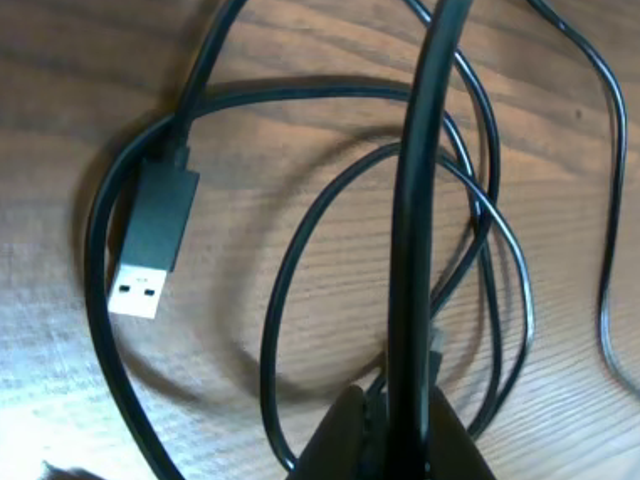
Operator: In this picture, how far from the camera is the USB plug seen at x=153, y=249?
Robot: about 5.8 in
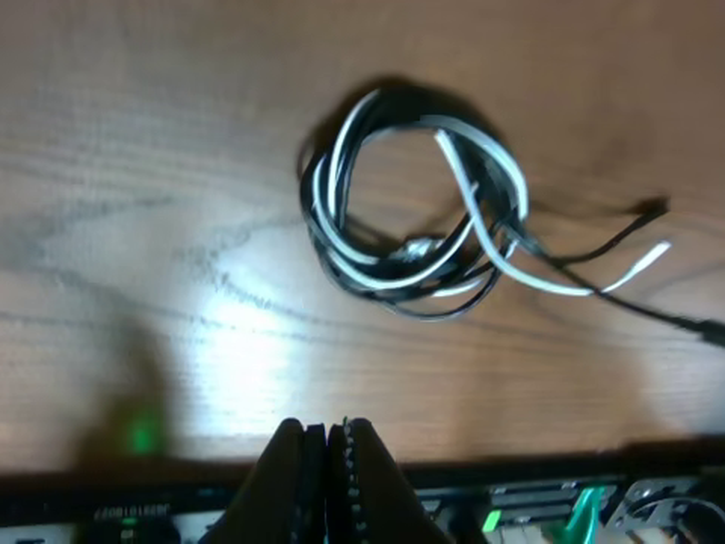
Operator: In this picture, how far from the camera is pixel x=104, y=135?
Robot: about 8.5 in
